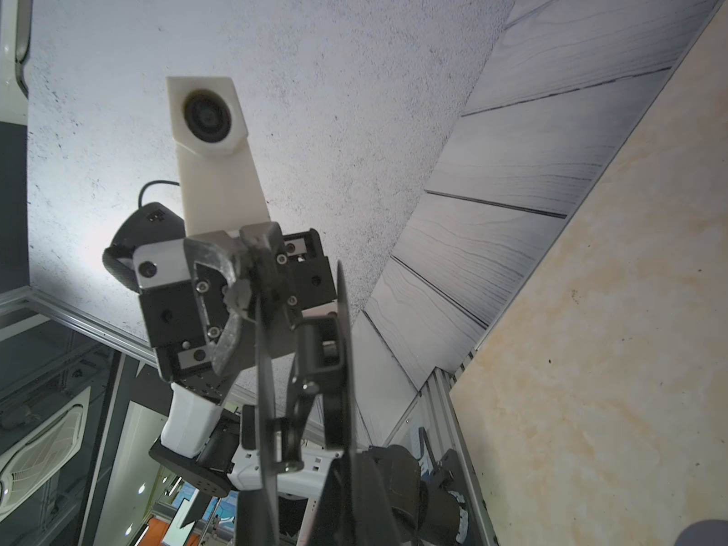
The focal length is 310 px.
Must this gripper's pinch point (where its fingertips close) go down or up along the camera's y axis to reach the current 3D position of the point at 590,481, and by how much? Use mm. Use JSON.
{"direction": "down", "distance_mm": 117}

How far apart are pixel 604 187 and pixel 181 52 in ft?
2.269

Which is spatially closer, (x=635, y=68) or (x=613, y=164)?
(x=613, y=164)

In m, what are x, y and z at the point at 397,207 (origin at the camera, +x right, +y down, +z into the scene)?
(0.063, -0.114, 0.591)

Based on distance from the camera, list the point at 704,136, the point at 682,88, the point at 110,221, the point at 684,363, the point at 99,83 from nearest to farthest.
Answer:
1. the point at 684,363
2. the point at 704,136
3. the point at 682,88
4. the point at 99,83
5. the point at 110,221

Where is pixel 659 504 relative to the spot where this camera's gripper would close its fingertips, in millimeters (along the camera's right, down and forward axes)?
(217, 100, 127)

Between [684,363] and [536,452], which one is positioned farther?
[536,452]

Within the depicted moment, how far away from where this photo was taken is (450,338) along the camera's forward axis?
63.0cm

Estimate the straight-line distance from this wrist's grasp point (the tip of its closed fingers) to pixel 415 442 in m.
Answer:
0.525

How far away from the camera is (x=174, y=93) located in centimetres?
14.1

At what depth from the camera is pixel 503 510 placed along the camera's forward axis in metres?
0.333

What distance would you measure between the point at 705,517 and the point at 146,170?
82.5cm

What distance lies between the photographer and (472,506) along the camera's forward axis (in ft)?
1.184

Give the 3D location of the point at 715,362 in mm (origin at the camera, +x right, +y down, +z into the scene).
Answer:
(259, 62, 230)

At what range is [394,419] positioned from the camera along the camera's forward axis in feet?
2.235

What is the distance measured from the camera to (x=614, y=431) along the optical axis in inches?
10.56

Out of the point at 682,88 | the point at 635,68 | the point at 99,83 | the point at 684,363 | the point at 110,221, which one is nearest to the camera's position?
the point at 684,363

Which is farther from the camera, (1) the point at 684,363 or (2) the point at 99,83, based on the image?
(2) the point at 99,83

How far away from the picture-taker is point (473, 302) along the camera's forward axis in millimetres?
603

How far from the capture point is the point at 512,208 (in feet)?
1.803

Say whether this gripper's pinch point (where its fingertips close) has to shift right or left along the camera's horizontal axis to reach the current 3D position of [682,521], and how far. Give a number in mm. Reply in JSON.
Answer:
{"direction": "right", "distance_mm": 217}

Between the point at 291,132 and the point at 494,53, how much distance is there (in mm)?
353

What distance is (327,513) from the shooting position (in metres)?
0.067

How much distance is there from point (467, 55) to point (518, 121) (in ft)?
0.422

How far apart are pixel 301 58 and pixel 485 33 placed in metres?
0.297

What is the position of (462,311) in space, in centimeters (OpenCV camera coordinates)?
(19.4, 7.4, 61.2)

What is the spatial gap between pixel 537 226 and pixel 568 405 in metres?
0.290
